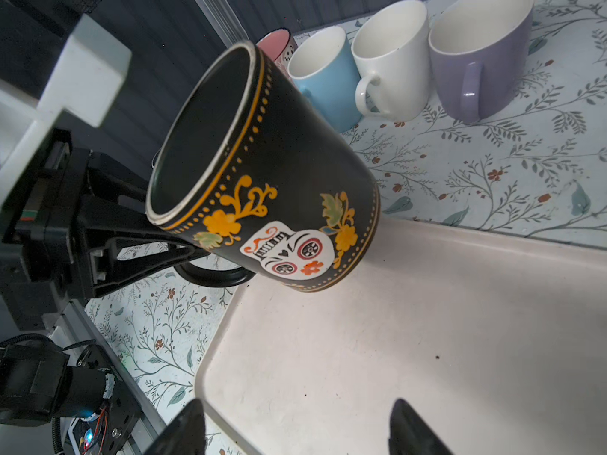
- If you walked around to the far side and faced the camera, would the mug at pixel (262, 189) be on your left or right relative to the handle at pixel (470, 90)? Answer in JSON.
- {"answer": "right"}
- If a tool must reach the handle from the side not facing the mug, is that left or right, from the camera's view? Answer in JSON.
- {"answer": "right"}
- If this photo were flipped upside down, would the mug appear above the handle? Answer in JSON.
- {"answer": "yes"}
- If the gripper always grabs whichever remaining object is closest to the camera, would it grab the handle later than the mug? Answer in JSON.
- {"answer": "yes"}
